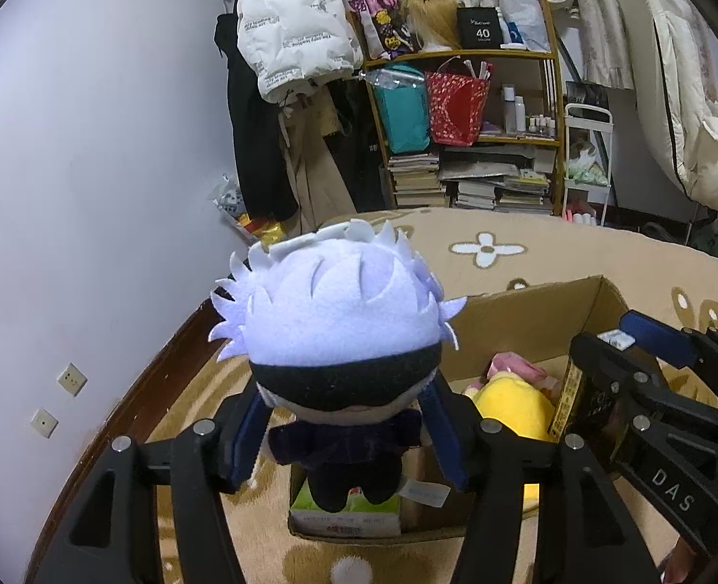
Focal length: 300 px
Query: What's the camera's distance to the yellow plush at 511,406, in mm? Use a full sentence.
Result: From where the picture was taken, the yellow plush at 511,406 is about 149 millimetres away.
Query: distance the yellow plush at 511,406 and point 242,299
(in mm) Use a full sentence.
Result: Measured point to point, the yellow plush at 511,406 and point 242,299 are 153 millimetres apart.
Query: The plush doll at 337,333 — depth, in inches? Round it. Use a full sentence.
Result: The distance between the lens and the plush doll at 337,333 is 3 inches.
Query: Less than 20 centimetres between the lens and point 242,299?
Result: yes
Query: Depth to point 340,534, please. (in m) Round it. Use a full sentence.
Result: Point 340,534 sits 0.11 metres from the camera.
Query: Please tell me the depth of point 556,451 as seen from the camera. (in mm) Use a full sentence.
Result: In camera coordinates, point 556,451 has a depth of 63 millimetres.
